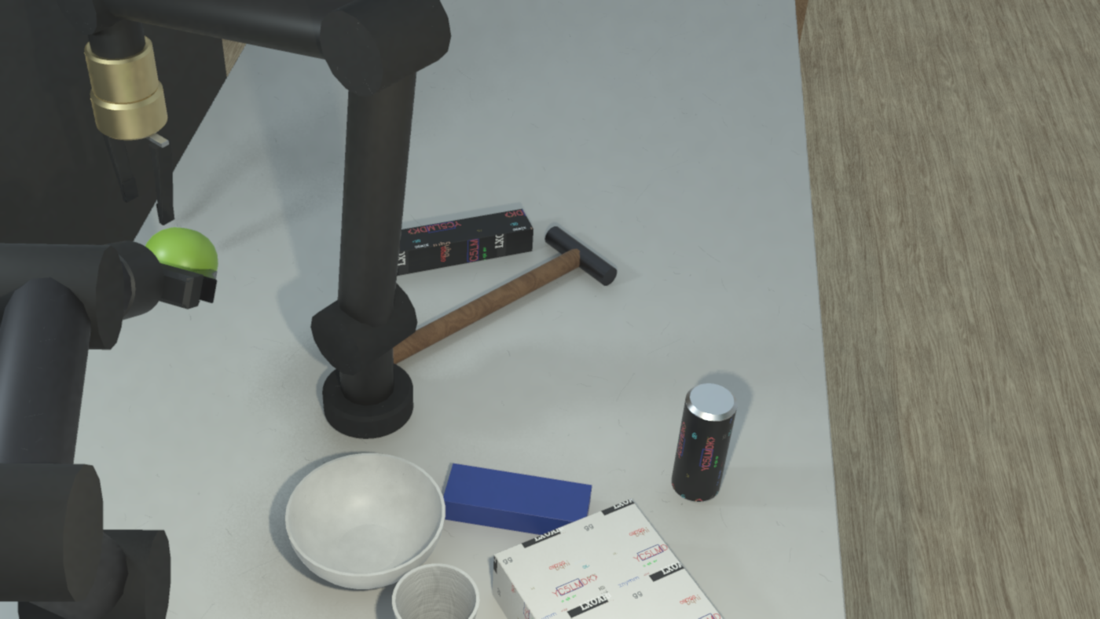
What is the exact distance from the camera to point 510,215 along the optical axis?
1679mm

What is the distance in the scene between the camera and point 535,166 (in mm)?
1833

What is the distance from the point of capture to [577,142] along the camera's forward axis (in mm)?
1885

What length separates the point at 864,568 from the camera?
7.264 ft

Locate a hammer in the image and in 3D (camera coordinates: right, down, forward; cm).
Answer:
[511, 292], at (-4.8, -2.1, 158.8)

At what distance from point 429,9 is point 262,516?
561 mm

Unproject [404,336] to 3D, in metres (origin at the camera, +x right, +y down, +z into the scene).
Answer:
(-0.156, 0.029, 1.376)

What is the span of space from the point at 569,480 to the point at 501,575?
0.621 feet

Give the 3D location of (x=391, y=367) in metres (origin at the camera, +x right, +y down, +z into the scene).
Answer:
(-0.173, 0.063, 1.402)

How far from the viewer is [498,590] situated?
1.25m

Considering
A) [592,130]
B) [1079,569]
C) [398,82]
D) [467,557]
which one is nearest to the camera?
[398,82]

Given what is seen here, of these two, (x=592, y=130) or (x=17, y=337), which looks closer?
(x=17, y=337)

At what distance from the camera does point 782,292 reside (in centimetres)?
165.1

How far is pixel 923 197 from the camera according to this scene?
3058 millimetres

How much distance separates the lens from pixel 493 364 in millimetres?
1521

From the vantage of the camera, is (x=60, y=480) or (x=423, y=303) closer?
(x=60, y=480)

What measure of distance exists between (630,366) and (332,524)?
0.41 metres

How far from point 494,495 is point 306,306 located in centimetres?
39.9

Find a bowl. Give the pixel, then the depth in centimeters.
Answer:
(365, 519), 132.9 centimeters
